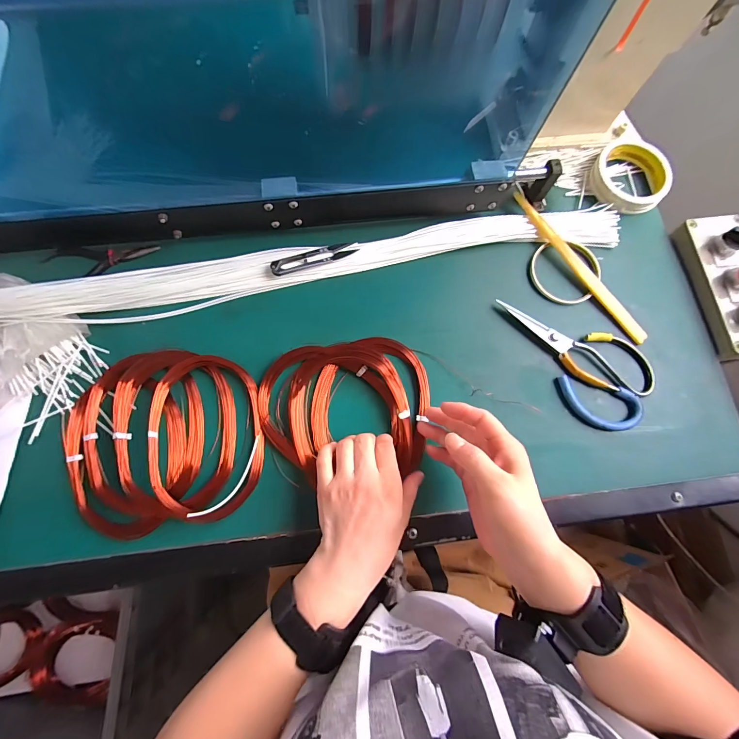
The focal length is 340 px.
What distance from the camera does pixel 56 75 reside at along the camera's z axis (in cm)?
44.5

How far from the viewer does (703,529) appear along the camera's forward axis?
1.05 m

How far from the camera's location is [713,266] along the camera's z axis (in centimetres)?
41.8

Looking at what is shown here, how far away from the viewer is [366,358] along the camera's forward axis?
1.205ft

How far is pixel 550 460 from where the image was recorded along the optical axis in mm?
383

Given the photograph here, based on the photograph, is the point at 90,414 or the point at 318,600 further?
the point at 90,414

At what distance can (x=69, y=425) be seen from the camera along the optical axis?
1.176ft

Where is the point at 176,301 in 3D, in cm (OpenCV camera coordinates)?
(-22.2, -7.8, 39.5)

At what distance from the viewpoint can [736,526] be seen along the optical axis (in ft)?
3.23

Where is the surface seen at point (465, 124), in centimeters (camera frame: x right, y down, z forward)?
(12.4, -31.6, 44.4)

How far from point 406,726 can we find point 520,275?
1.379 feet

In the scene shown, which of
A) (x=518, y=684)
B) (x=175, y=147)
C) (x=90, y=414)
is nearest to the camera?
(x=518, y=684)

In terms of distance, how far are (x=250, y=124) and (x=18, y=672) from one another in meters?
0.95

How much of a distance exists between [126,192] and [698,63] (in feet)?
6.19

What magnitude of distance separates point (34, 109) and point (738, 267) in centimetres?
88.7

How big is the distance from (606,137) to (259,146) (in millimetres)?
459

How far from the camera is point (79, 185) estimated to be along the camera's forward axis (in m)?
0.42

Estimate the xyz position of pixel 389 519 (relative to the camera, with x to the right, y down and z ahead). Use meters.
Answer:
(0.017, 0.127, 0.290)

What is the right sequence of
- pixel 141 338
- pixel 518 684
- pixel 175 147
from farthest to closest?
pixel 175 147, pixel 141 338, pixel 518 684

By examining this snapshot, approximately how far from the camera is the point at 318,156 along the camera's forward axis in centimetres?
46.8

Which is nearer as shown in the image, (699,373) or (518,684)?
(518,684)

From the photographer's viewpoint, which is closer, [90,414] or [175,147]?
[90,414]

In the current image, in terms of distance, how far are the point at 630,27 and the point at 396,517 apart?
0.51 metres
